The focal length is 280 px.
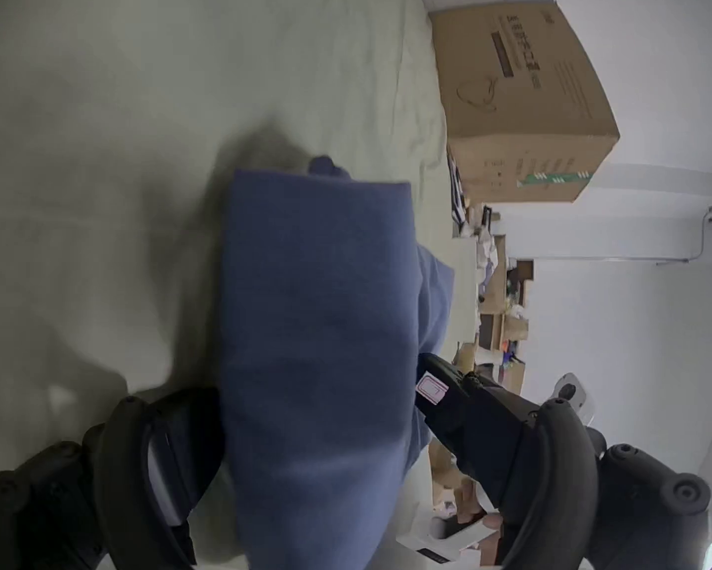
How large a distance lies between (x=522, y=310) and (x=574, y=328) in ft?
2.290

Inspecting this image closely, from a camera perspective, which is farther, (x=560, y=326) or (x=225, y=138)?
(x=560, y=326)

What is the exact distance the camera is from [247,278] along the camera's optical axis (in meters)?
0.074

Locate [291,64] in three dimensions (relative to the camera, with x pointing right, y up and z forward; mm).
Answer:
(-29, 101, 102)

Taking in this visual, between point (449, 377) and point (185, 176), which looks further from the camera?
point (449, 377)

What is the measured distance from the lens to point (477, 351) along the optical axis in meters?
1.750

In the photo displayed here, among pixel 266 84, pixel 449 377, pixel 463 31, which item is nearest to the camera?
pixel 266 84

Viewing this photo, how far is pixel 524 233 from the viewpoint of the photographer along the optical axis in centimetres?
256.0

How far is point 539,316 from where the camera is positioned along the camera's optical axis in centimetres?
255.6

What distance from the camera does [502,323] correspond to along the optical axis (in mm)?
2124

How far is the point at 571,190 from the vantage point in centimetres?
80.4

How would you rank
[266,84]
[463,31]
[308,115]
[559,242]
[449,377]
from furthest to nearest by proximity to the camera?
[559,242] > [463,31] > [449,377] > [308,115] > [266,84]

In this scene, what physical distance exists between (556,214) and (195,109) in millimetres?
3183

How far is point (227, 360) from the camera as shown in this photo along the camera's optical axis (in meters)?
0.073

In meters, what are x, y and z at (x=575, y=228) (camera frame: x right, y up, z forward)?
(2.287, 0.538, 2.325)

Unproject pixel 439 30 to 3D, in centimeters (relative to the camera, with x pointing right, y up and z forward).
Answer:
(28.8, 83.5, 65.0)

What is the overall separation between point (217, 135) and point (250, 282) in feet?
0.162

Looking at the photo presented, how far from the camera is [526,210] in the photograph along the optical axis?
243.1 cm

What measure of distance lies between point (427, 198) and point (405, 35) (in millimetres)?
252

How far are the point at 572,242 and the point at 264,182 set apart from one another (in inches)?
127.31

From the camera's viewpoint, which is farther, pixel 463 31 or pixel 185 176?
pixel 463 31

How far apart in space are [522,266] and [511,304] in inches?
22.15

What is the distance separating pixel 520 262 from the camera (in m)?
2.641
